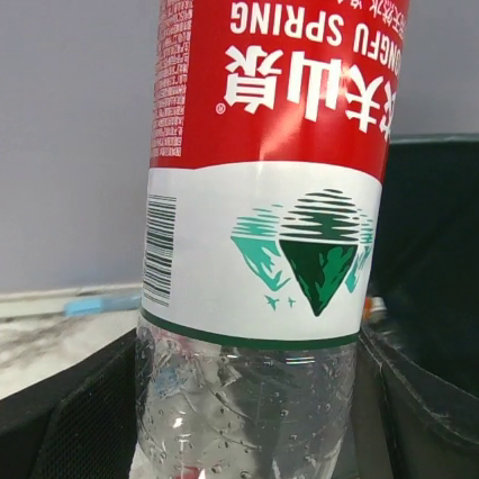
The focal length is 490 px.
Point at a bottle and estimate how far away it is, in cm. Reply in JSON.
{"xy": [278, 78], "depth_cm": 9.1}
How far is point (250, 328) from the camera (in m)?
0.100
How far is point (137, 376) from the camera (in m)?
0.123
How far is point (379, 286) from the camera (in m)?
0.699
